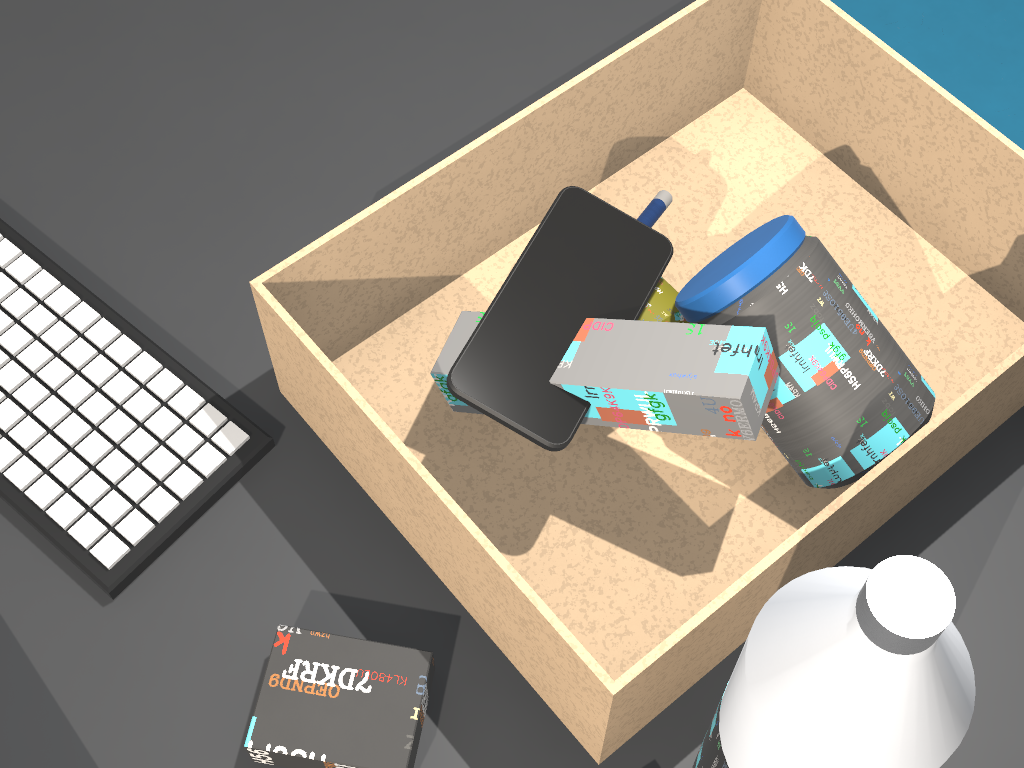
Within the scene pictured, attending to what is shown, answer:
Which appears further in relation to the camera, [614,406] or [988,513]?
[988,513]

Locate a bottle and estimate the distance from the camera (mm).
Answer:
(848, 675), 493 mm

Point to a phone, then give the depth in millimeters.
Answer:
(550, 311), 777 millimeters

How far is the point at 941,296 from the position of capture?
902 mm

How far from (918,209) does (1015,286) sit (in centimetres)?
8.1

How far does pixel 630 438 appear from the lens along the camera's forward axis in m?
0.849

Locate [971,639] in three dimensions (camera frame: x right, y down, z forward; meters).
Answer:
(0.259, 0.144, 0.788)

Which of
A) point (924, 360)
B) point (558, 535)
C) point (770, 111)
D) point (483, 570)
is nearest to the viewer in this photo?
point (483, 570)

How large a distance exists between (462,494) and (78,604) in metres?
0.228

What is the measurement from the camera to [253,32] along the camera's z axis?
1020 mm

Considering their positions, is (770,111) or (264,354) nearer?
(264,354)

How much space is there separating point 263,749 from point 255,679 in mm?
57

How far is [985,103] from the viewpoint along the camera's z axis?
1.932m

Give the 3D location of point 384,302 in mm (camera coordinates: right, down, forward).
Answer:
(-79, -51, 867)

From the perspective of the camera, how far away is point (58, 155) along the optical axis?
96.2 cm

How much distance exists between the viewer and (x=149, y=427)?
2.741ft

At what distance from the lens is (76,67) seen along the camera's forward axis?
3.290ft

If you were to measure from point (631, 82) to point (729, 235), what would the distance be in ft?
0.404

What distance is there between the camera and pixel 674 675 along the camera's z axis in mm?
716
